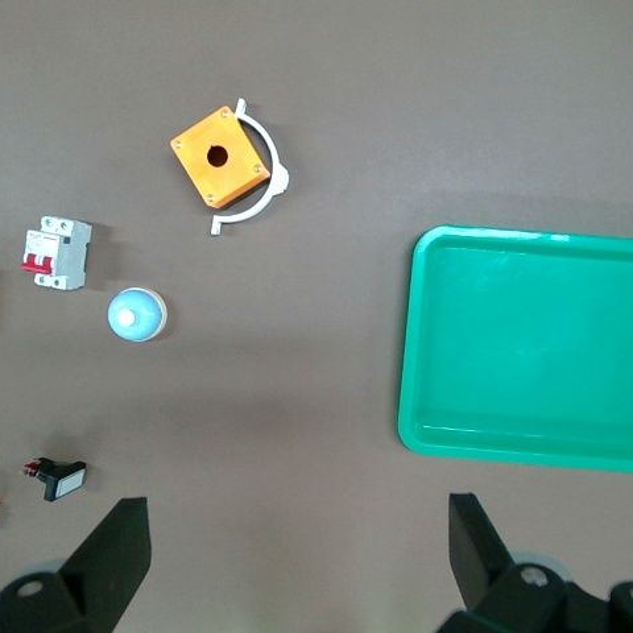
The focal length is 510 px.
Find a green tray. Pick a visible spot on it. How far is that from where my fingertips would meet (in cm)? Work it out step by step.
Where the fingertips would meet: at (299, 504), depth ≈ 16.4 cm
Green tray: at (557, 346), depth ≈ 59.1 cm
Forward = object depth − fingertip depth = 59.1 − 16.4 = 42.7 cm
Right of the fingertips ≈ 27.2 cm
Down from the fingertips ≈ -2.8 cm
Distance = √(forward² + right² + down²) = √(42.7² + 27.2² + (-2.8)²) = 50.7 cm
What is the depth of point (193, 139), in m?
0.521
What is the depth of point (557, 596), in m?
0.098
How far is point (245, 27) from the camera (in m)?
0.564
